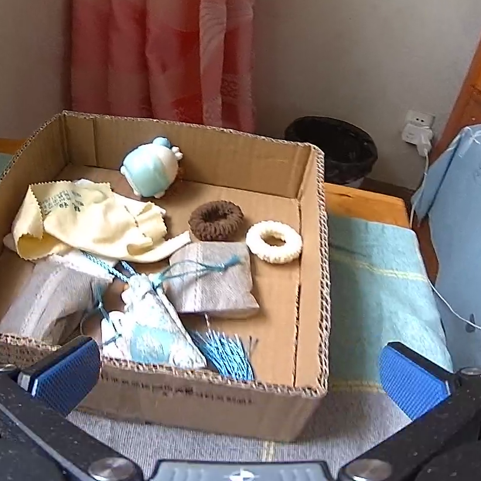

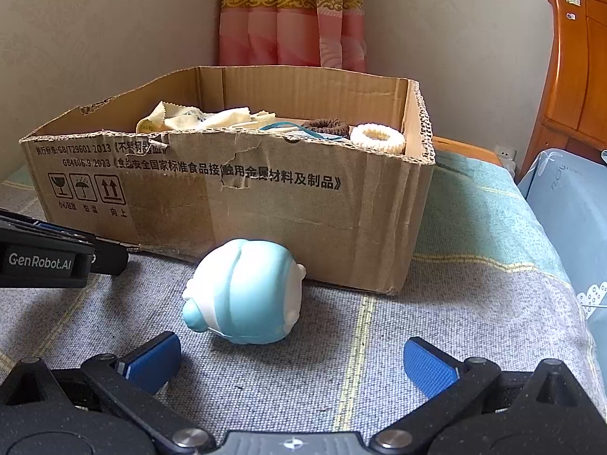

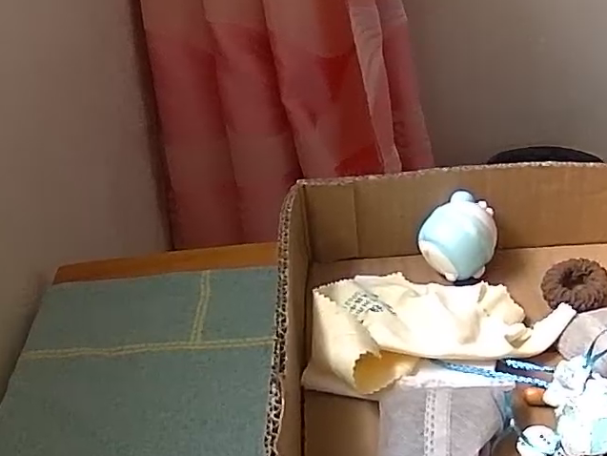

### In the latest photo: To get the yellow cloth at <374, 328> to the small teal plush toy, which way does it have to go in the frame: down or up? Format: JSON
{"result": "up"}

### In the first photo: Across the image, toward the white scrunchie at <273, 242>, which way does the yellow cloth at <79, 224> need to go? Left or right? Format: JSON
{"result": "right"}

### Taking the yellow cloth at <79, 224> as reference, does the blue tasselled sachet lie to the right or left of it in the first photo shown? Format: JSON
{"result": "right"}

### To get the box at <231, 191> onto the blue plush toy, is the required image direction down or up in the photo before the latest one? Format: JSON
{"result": "down"}

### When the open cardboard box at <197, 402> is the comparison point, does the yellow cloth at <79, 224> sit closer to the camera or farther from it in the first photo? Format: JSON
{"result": "farther"}

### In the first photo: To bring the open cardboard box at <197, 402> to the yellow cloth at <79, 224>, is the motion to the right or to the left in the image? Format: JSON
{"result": "left"}

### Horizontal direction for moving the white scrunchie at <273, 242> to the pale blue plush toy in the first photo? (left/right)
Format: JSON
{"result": "left"}

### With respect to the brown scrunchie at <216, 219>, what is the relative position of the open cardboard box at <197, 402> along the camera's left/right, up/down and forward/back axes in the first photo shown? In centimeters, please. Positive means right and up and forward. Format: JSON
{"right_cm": -0.2, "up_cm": -11.0, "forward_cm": -16.0}

